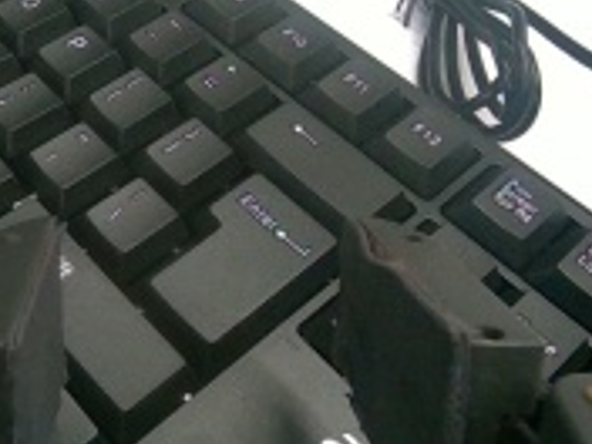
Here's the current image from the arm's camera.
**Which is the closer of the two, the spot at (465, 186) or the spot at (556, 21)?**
spot at (465, 186)

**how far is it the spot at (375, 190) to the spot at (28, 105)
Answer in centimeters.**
7.3

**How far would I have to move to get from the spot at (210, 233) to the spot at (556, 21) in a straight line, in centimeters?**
14.2

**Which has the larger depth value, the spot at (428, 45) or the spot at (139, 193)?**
spot at (428, 45)

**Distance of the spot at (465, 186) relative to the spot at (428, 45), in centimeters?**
6.5

